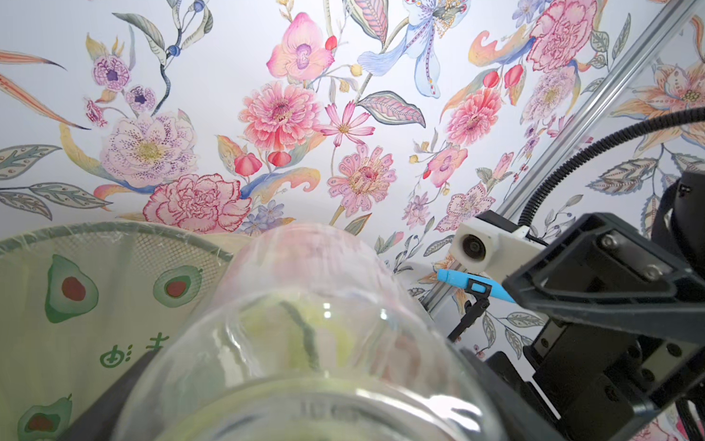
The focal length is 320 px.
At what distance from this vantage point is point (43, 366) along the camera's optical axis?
21.6cm

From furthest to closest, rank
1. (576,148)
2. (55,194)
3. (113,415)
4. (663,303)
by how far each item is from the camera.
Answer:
1. (576,148)
2. (55,194)
3. (663,303)
4. (113,415)

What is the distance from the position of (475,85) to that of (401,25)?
216mm

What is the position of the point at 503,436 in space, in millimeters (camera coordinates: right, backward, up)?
(33, -83, -45)

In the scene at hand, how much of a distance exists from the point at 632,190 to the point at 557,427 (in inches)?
29.10

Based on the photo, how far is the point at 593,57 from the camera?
2.410ft

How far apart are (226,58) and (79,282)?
0.960ft

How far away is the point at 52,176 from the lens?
1.181 feet

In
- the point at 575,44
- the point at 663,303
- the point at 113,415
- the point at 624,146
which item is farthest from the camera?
the point at 624,146

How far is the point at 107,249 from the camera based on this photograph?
0.731 feet

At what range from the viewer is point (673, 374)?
0.614ft

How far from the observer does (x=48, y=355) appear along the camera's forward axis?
216mm

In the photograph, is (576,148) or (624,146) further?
(576,148)

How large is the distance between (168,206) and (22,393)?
28.8cm

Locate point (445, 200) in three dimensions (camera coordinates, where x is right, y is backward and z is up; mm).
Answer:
(214, -795, 48)

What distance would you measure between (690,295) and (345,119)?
43.8 centimetres

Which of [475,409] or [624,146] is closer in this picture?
[475,409]

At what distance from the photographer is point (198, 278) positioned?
27.2 cm

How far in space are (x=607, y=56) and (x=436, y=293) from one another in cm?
68.5

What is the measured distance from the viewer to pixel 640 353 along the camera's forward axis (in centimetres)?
19.6

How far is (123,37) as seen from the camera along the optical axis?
1.031ft

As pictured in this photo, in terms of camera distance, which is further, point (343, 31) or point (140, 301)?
point (343, 31)

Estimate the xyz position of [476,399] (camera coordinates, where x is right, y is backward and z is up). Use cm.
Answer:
(3.0, -9.1, -4.2)
